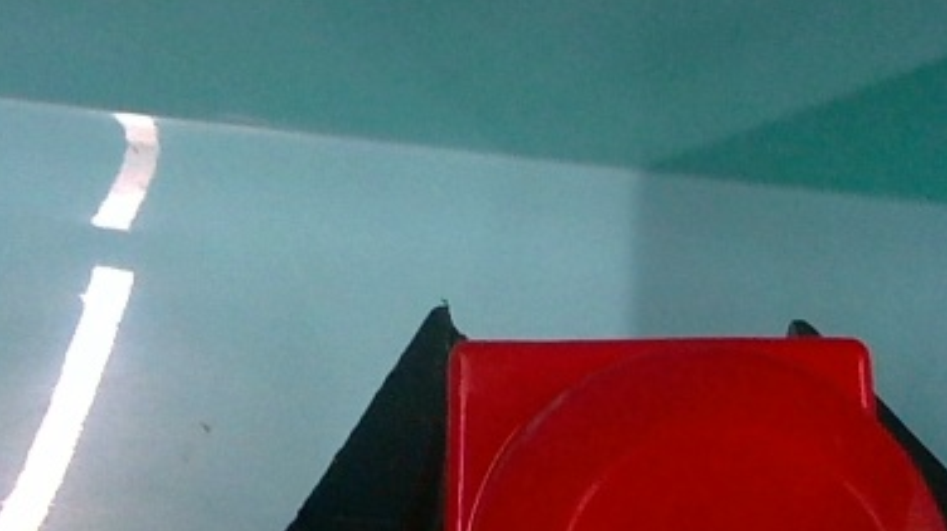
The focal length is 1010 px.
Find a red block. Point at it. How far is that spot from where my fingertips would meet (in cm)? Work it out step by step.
Where the fingertips would meet: pixel (614, 345), depth ≈ 10.1 cm
Red block: pixel (693, 522), depth ≈ 6.3 cm
Ahead = object depth - fingertip depth = 6.3 - 10.1 = -3.8 cm
Right of the fingertips ≈ 0.2 cm
Down from the fingertips ≈ 0.2 cm
Total distance = sqrt(ahead^2 + right^2 + down^2) = sqrt((-3.8)^2 + 0.2^2 + 0.2^2) = 3.8 cm
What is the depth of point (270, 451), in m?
0.170
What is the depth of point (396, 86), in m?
0.174
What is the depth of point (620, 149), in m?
0.185
